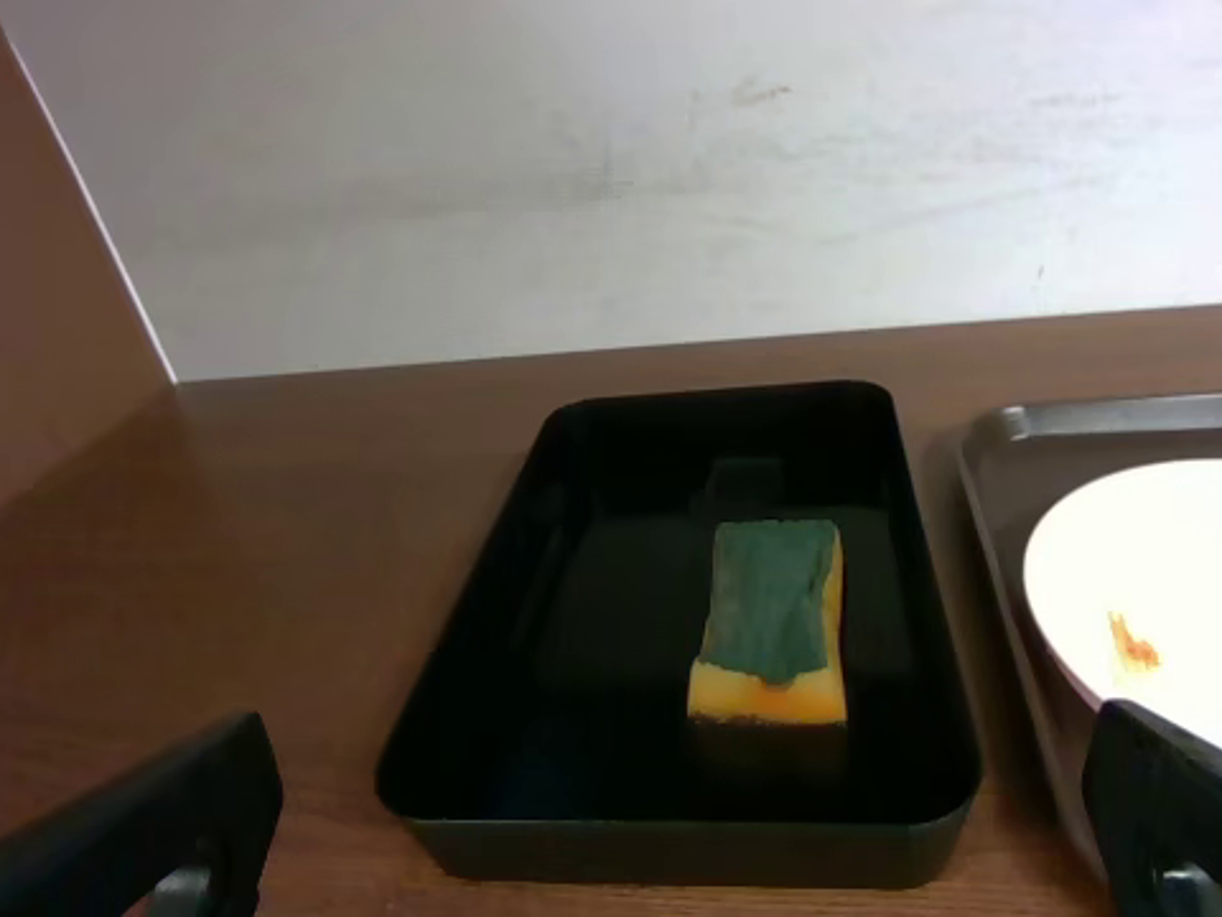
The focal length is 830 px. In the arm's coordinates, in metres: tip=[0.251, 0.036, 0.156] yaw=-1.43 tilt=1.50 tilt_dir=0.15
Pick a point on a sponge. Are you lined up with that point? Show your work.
Sponge: at (775, 625)
Where the gripper would land if lowered straight down: below the image
Gap right in the image ≈ 0.017 m
Gap up in the image ≈ 0.171 m
Image right, in the arm's axes = (cos(yaw), sin(yaw)) = (cos(-1.43), sin(-1.43)) = (0.140, -0.990)
Image up, in the arm's axes = (-sin(yaw), cos(yaw)) = (0.990, 0.140)
Move = gap right × image right + gap up × image up = 0.017 × (0.140, -0.990) + 0.171 × (0.990, 0.140) = (0.172, 0.007) m
Target = tip + move = (0.251, 0.036) + (0.172, 0.007) = (0.423, 0.043) m
Distance to move = √(0.172² + 0.007²) = 0.172 m
Lined up (within 0.02 m)? 0.172 ≥ 0.02, so no
